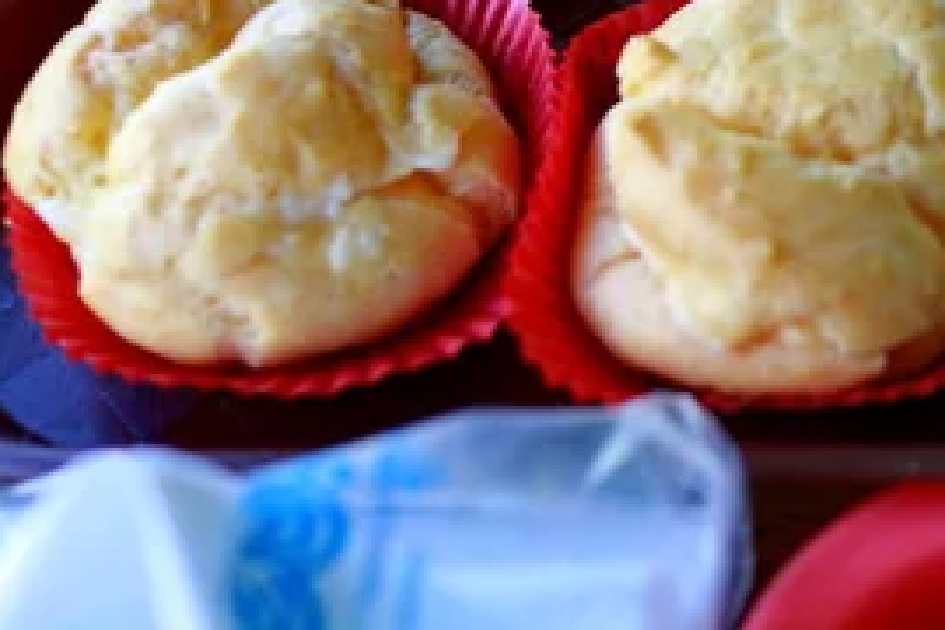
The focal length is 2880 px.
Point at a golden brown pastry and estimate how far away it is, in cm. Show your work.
Position in the image: (264, 155)
Endpoints: (8, 145), (516, 169)
Size in pixels = √((516 - 8)² + (169 - 145)²) = 509 px
Real size ≈ 7.8 cm
Depth = focal length × real size / size in pixels = 2880 × 7.8 / 509 = 44.1 cm
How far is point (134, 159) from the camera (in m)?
0.44
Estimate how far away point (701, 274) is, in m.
0.42
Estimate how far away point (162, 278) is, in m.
0.43
